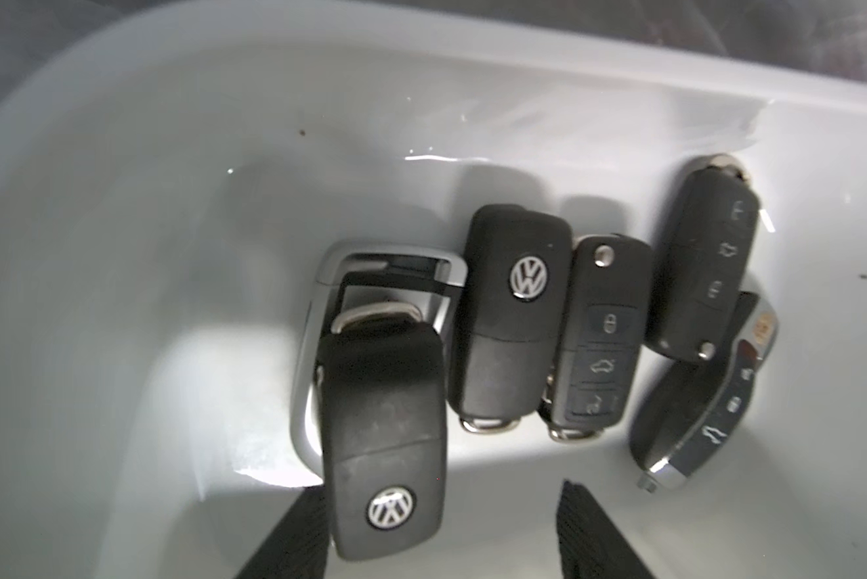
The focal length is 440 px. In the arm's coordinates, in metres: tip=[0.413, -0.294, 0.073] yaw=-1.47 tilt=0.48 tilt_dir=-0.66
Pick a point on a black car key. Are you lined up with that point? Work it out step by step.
Black car key: pixel (385, 440)
Where the gripper would land: (426, 455)
Offset right in the picture: about -0.012 m
Offset up in the picture: about 0.005 m
Picture right, in the arm's axes = (cos(yaw), sin(yaw)) = (cos(-1.47), sin(-1.47)) = (0.101, -0.995)
Picture up, in the arm's axes = (-sin(yaw), cos(yaw)) = (0.995, 0.101)
Move = offset right * picture right + offset up * picture up = -0.012 * (0.101, -0.995) + 0.005 * (0.995, 0.101) = (0.004, 0.012) m
Goal = tip + move = (0.413, -0.294) + (0.004, 0.012) = (0.417, -0.282) m
Distance to move = sqrt(0.004^2 + 0.012^2) = 0.013 m
Lined up (within 0.02 m)? 0.013 < 0.02, so yes
